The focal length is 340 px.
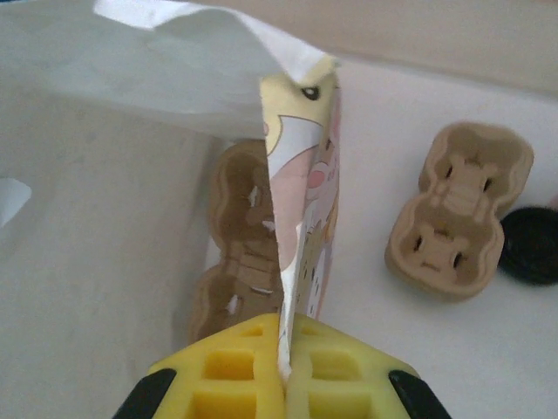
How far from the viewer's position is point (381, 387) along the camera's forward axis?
0.06m

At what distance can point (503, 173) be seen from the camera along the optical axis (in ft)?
1.32

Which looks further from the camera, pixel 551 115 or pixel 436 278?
pixel 551 115

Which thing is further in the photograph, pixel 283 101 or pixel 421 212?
pixel 421 212

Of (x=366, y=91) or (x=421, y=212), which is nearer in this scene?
(x=421, y=212)

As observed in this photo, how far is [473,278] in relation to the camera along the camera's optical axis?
13.61 inches

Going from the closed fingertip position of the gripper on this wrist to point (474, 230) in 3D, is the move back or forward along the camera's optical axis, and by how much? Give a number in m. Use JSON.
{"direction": "forward", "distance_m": 0.285}

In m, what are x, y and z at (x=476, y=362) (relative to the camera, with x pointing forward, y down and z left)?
(0.373, 0.168, -0.219)

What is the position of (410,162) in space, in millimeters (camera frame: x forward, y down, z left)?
(508, -69, -198)

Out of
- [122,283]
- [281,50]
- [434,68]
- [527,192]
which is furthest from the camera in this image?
[434,68]

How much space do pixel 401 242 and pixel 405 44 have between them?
16.13 inches

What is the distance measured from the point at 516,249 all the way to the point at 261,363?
431 mm

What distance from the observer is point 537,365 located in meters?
0.36

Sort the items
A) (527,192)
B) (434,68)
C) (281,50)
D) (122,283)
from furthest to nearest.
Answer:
1. (434,68)
2. (527,192)
3. (122,283)
4. (281,50)

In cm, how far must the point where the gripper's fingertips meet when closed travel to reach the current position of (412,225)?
32.3

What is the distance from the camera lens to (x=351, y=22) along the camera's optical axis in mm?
617

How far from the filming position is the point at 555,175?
45.9 centimetres

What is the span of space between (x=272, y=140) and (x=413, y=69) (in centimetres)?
64.6

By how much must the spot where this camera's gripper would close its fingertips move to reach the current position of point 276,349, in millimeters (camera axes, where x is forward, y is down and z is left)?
(-23, -4, 1)

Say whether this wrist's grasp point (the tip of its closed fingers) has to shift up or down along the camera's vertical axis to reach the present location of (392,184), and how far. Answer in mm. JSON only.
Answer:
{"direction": "up", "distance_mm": 70}

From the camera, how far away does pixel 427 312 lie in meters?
0.41

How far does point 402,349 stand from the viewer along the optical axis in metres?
0.39

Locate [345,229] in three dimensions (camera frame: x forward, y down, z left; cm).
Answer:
(47.3, 2.7, -9.4)

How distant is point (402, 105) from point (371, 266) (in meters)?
0.29

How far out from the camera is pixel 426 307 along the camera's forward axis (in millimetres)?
408

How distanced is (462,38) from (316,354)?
636mm

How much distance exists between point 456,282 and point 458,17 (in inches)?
16.40
